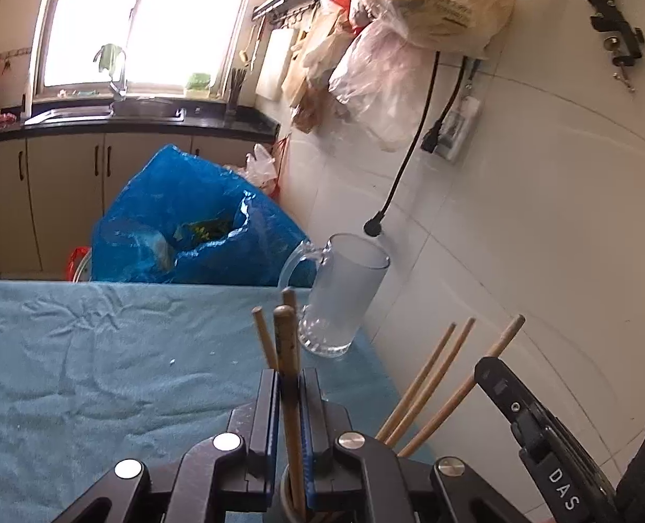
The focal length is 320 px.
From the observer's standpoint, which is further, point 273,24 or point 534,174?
point 273,24

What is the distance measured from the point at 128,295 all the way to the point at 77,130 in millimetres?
1021

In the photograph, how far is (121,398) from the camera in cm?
26.4

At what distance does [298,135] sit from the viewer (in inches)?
41.75

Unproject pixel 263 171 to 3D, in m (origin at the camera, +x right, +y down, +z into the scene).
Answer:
(-0.200, -0.316, 1.073)

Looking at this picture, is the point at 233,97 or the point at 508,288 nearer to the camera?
the point at 508,288

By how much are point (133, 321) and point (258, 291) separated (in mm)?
200

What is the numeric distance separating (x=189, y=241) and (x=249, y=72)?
1.187 meters

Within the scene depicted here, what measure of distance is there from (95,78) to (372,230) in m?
1.777

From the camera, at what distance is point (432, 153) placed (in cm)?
52.4

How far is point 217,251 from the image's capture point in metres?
0.509

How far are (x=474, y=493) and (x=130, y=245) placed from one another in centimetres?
67.1

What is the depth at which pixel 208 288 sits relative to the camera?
1.513 feet

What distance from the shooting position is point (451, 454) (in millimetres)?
422

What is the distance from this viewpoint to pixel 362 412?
14.18 inches

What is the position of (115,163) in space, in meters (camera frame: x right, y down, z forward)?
(-0.811, -0.423, 1.055)

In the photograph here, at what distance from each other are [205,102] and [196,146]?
0.552 m

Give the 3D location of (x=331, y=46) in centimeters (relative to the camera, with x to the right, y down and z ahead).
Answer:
(3.6, -54.5, 68.1)

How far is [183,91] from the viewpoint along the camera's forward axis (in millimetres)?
1501

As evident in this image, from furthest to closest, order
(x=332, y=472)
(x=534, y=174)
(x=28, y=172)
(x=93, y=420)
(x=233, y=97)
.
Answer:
(x=233, y=97) > (x=28, y=172) > (x=534, y=174) > (x=93, y=420) > (x=332, y=472)

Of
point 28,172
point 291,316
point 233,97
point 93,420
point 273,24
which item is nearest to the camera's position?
point 291,316

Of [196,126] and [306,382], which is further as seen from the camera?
[196,126]

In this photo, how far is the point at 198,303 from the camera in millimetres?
428
